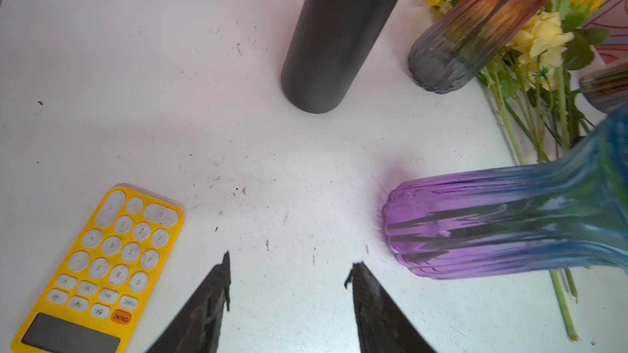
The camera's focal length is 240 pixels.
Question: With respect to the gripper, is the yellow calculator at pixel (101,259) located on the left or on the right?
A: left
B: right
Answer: A

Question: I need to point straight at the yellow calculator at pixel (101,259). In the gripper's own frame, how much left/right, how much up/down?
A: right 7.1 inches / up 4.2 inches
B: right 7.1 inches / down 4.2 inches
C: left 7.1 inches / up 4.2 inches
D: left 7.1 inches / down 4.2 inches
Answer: D

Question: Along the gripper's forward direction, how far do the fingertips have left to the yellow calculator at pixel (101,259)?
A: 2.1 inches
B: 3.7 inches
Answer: B

